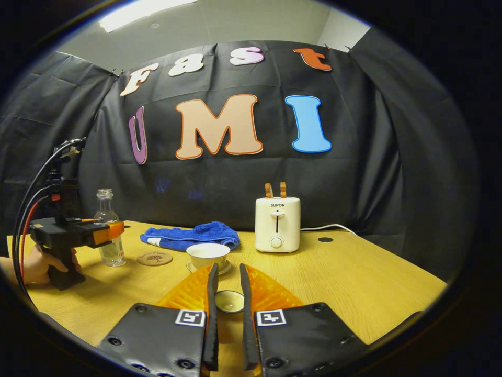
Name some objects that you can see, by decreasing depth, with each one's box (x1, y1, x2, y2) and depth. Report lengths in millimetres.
- colorful letter cutout: [128, 106, 147, 164], 753 mm
- colorful letter cutout: [175, 94, 263, 159], 639 mm
- colorful letter cutout: [285, 95, 332, 153], 584 mm
- blue towel: [140, 221, 239, 251], 492 mm
- white toaster: [255, 197, 301, 253], 420 mm
- round wooden coaster: [137, 251, 173, 266], 380 mm
- white cup: [186, 243, 230, 269], 320 mm

